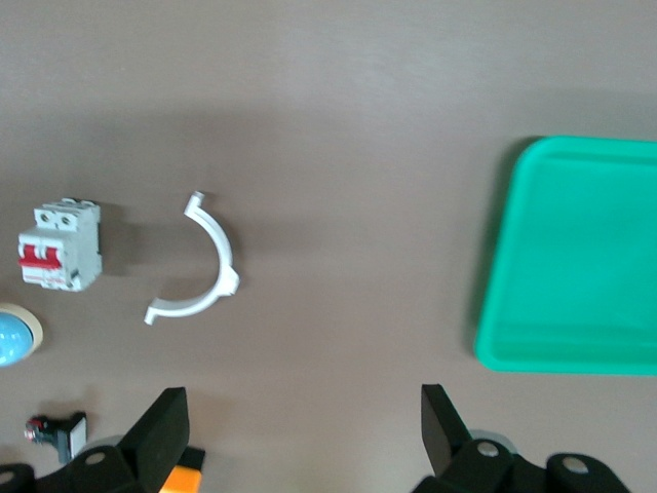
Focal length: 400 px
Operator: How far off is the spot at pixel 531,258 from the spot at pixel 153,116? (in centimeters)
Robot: ~41.3 cm
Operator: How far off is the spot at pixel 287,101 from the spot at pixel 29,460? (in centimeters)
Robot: ~54.4 cm
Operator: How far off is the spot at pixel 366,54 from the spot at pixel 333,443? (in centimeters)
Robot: ~45.8 cm
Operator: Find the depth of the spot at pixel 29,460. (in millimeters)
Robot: ~497 mm
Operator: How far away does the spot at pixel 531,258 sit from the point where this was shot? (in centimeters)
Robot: ~43.7 cm
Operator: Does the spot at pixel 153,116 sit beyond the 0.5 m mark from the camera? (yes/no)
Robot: No
